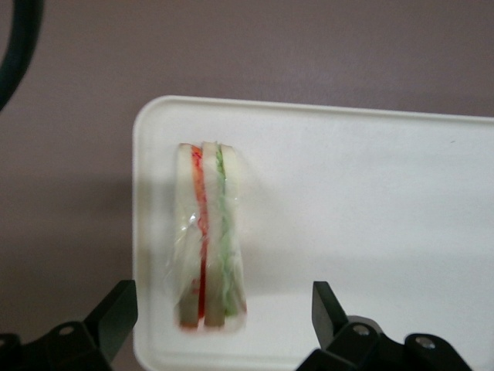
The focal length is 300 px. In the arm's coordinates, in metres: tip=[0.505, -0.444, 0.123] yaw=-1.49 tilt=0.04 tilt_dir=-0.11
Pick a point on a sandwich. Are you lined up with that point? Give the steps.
Sandwich: at (209, 236)
Going straight down, the gripper lands at: (231, 252)
Error right in the picture ~ -0.016 m
Error up in the picture ~ 0.011 m
Picture right, in the arm's axes = (cos(yaw), sin(yaw)) = (cos(-1.49), sin(-1.49)) = (0.081, -0.997)
Picture up, in the arm's axes = (-sin(yaw), cos(yaw)) = (0.997, 0.081)
Move = error right * picture right + error up * picture up = -0.016 * (0.081, -0.997) + 0.011 * (0.997, 0.081) = (0.010, 0.017) m
Goal = tip + move = (0.505, -0.444) + (0.010, 0.017) = (0.515, -0.427) m
Distance to move = sqrt(0.010**2 + 0.017**2) = 0.01972 m
Lined up (within 0.02 m)? 0.01972 < 0.02, so yes
